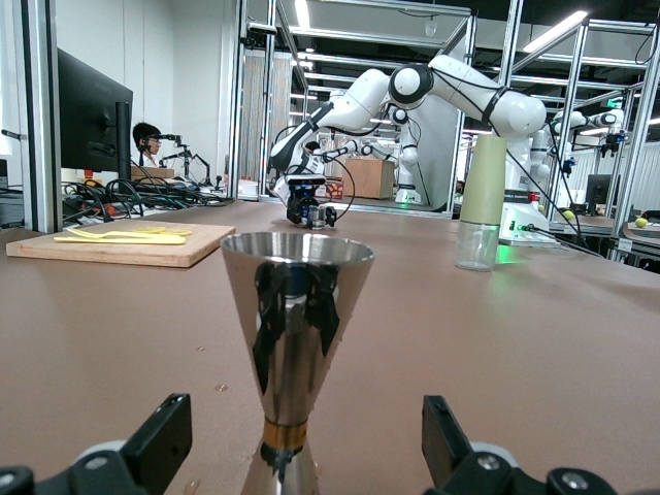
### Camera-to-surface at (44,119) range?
Depth: 62.7 cm.

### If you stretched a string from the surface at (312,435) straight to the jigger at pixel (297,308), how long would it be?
~13.2 cm

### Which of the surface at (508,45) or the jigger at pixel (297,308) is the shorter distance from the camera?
Closer: the jigger at pixel (297,308)

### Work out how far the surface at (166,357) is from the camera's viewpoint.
28.7 cm.

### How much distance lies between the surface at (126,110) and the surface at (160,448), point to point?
Around 148.8 cm.

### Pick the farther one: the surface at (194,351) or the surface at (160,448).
The surface at (194,351), it's more distant.

